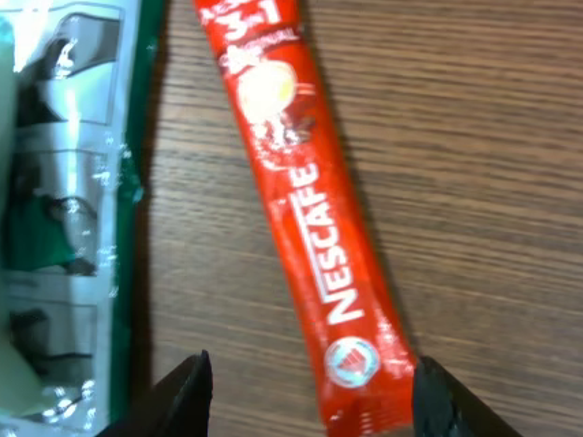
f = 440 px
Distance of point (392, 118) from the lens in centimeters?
13.8 cm
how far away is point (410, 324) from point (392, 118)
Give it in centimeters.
6.4 cm
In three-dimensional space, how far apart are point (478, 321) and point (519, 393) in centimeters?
2.4 cm
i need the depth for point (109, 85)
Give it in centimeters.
14.3 cm
